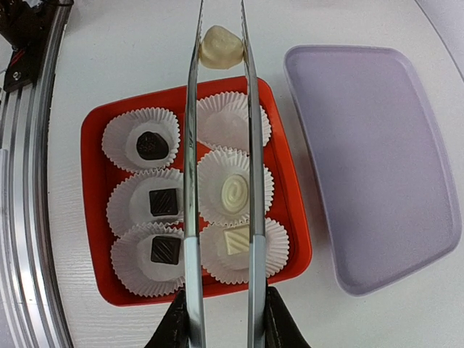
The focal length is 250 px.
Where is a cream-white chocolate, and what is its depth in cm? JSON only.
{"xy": [234, 192], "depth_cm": 23.9}
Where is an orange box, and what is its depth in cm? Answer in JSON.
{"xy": [102, 175], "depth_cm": 24.3}
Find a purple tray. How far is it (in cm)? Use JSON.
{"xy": [373, 134], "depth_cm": 26.8}
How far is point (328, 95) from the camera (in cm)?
27.8
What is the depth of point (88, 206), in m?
0.195
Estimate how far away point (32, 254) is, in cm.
22.3
